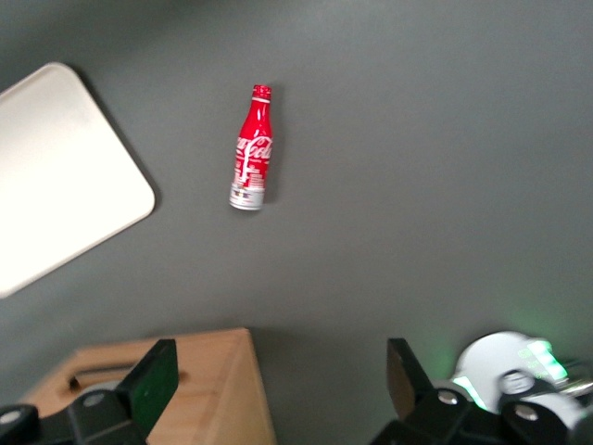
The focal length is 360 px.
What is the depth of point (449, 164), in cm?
58.4
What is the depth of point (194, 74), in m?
0.55
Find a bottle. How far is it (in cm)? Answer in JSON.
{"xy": [254, 143], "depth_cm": 52.4}
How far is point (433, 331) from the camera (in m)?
0.66
